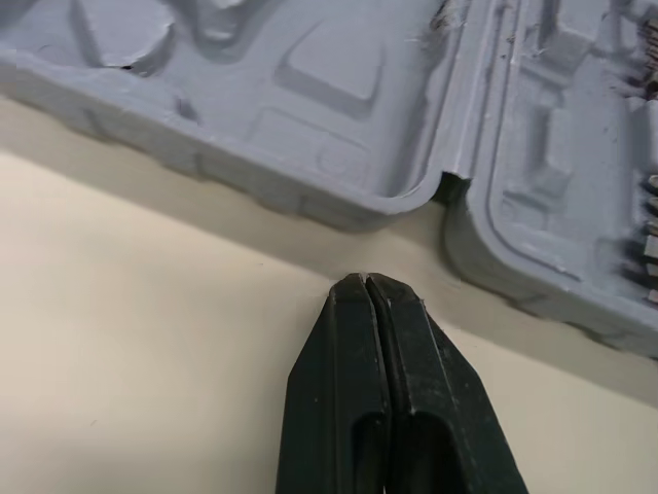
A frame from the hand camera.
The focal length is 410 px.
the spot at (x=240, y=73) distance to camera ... 11 centimetres.
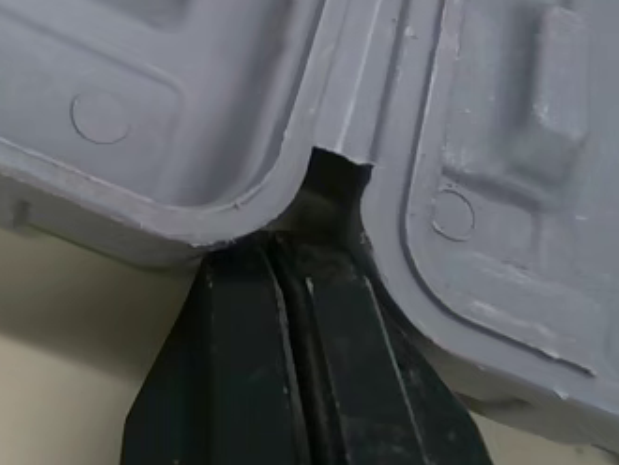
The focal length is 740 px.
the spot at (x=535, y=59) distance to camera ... 12 centimetres.
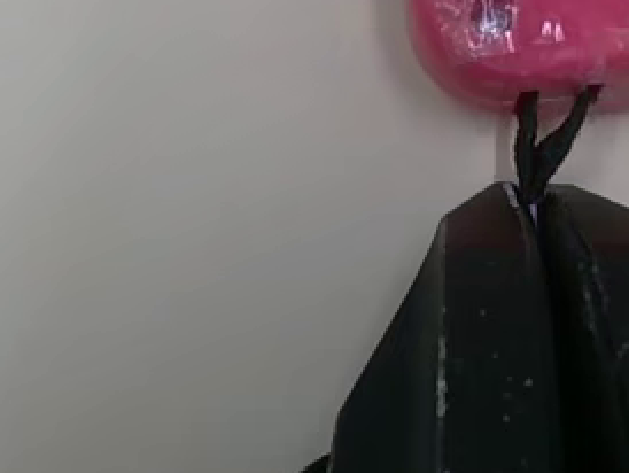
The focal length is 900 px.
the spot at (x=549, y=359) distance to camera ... 6 centimetres.
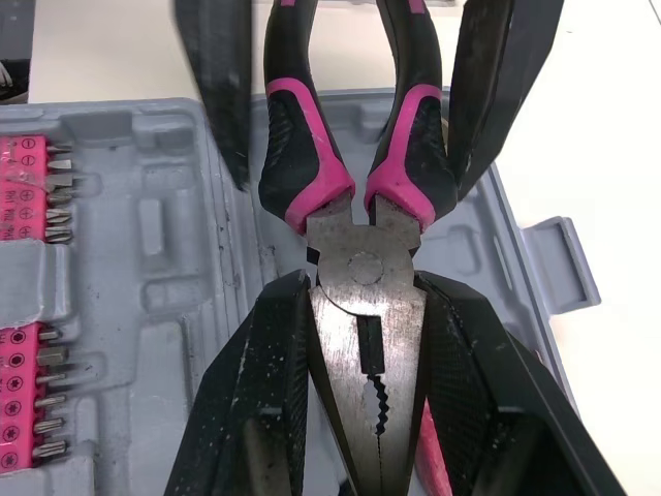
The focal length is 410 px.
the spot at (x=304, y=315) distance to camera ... 8 centimetres.
